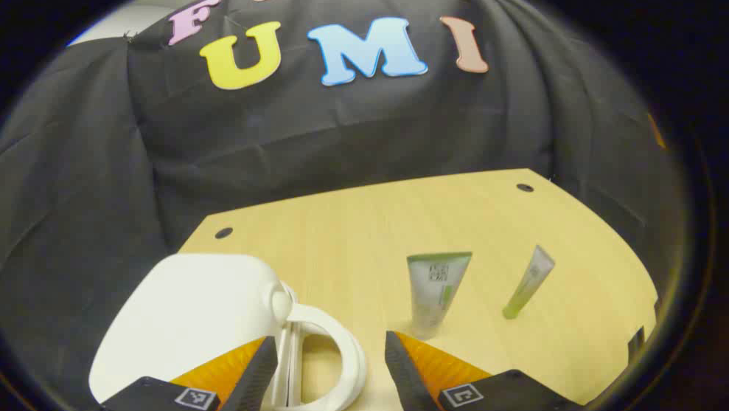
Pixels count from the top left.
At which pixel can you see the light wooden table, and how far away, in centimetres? (374,220), 59 cm
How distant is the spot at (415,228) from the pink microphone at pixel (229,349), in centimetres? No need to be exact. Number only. not in the image
